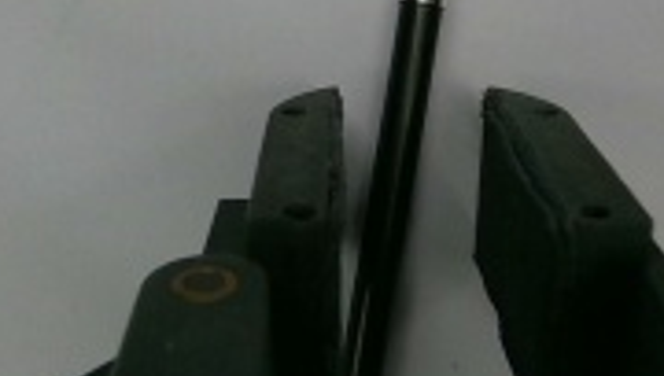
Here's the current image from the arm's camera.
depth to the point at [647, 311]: 0.067 m
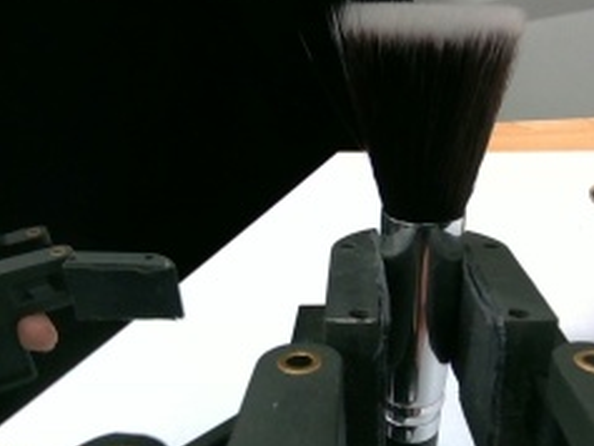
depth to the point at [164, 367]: 0.451 m
